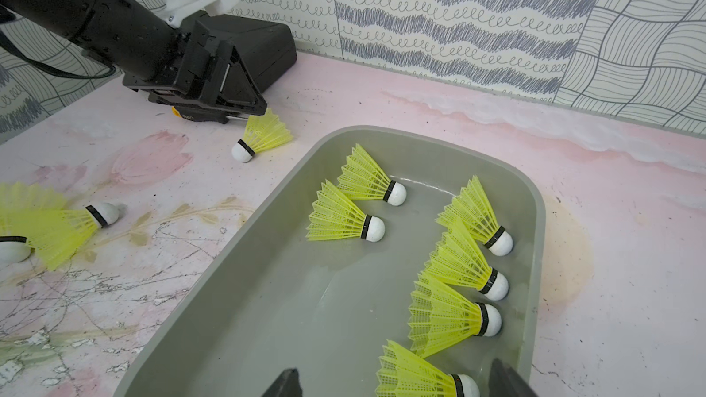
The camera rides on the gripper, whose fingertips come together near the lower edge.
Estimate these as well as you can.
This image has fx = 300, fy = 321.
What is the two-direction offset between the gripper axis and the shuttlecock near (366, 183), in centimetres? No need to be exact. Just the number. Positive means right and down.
[-3, 3]
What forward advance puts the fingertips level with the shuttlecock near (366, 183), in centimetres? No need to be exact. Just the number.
25
